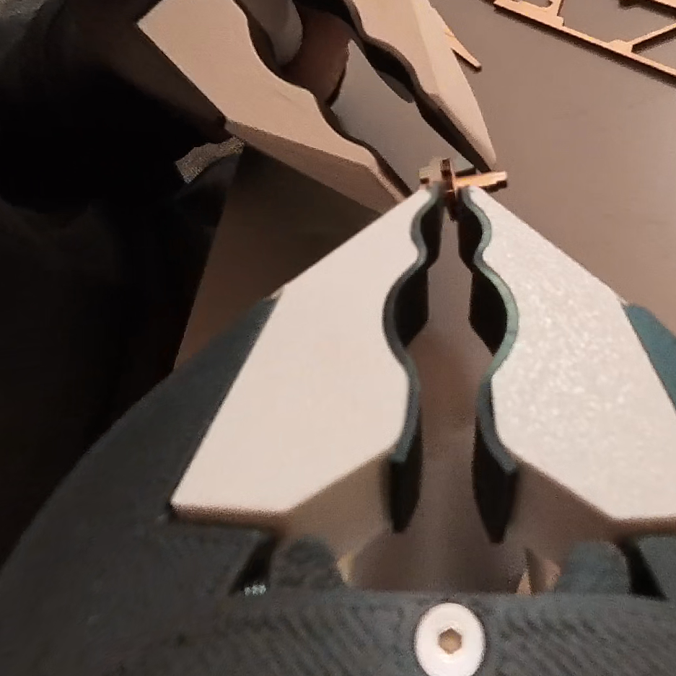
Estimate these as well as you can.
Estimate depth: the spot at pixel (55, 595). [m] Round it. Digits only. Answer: 0.07
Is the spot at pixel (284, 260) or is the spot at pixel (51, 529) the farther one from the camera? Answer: spot at pixel (284, 260)
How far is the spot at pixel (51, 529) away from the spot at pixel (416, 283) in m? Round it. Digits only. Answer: 0.06
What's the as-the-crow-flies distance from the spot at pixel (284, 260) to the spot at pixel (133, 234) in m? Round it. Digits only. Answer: 0.11
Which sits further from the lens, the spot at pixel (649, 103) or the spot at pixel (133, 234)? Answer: spot at pixel (133, 234)
